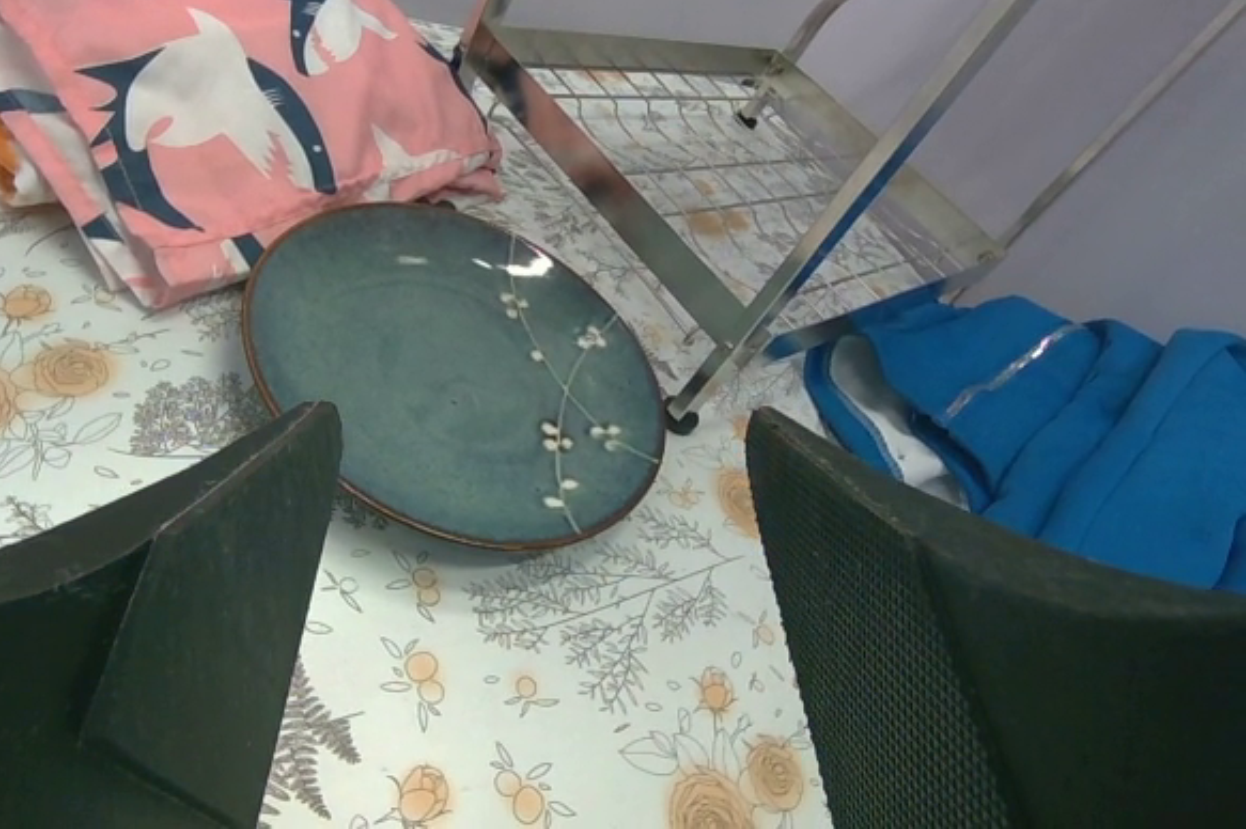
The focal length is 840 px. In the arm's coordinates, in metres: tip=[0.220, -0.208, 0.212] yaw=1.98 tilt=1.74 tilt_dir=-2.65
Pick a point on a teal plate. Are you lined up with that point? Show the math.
Teal plate: at (492, 389)
Spot straight below the gripper: (266, 807)
Error right in the image: about 0.058 m
Error up in the image: about 0.196 m
Image right, in the arm's axes = (cos(yaw), sin(yaw)) = (cos(1.98), sin(1.98)) = (-0.398, 0.917)
Image up, in the arm's axes = (-sin(yaw), cos(yaw)) = (-0.917, -0.398)
Move = error right * image right + error up * image up = 0.058 * (-0.398, 0.917) + 0.196 * (-0.917, -0.398) = (-0.203, -0.025) m
Target = tip + move = (0.220, -0.208) + (-0.203, -0.025) = (0.017, -0.233) m
Distance to move = sqrt((-0.203)^2 + (-0.025)^2) = 0.205 m
Lined up (within 0.02 m)? 0.205 >= 0.02, so no
